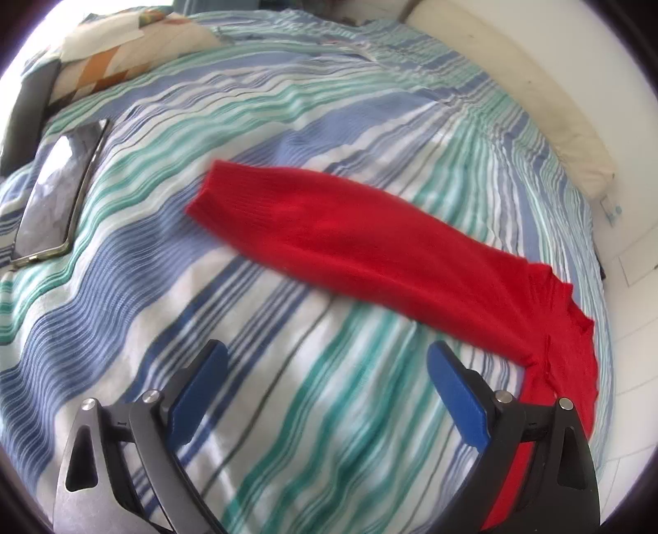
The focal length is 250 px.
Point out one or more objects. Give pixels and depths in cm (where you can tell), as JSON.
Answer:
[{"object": "patterned pillow", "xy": [115, 54]}, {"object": "striped bed", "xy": [263, 349], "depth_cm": 11.8}]

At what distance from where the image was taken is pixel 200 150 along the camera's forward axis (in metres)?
0.158

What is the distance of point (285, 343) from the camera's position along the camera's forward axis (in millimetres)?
123

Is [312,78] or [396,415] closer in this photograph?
[396,415]

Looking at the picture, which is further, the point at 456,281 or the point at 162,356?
the point at 456,281

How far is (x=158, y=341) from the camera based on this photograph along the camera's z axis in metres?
0.098

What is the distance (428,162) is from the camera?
0.864 feet

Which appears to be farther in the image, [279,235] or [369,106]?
[369,106]

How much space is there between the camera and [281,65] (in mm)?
278

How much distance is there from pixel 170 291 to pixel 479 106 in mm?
1293

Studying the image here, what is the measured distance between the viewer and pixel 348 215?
6.57 inches

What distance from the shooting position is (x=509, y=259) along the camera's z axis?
226 millimetres

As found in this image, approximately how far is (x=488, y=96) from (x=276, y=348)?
142.4cm

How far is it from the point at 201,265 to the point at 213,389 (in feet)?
0.219

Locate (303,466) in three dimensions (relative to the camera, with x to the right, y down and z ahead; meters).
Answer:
(-0.011, 0.093, 0.095)

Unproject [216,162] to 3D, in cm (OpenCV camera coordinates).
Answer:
(-7.6, -7.5, 15.2)

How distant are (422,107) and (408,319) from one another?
43.9cm

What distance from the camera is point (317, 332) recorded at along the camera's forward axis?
132 millimetres
